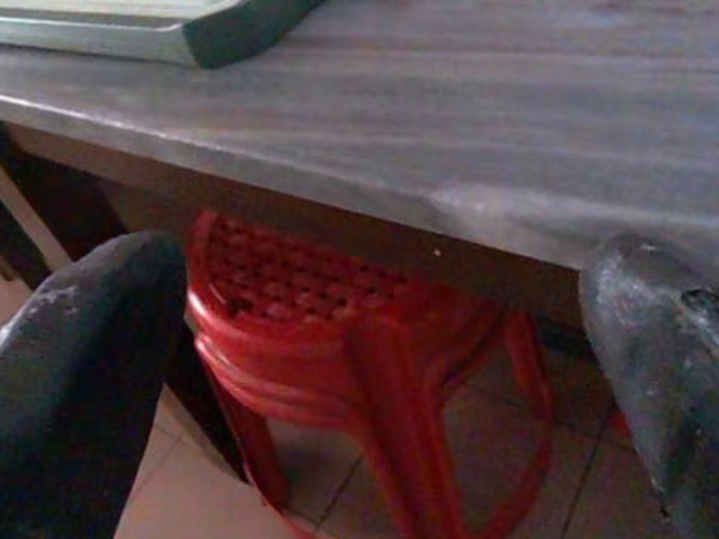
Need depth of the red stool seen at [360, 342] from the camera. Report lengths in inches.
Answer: Around 18.1 in
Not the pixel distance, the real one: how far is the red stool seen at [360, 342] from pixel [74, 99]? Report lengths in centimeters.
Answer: Around 25.8 cm
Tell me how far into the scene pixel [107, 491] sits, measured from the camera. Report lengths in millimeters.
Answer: Around 73 mm
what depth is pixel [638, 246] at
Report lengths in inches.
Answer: Around 3.7 in
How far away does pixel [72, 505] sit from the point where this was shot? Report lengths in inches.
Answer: Around 2.6 in
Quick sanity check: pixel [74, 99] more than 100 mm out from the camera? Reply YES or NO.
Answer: YES
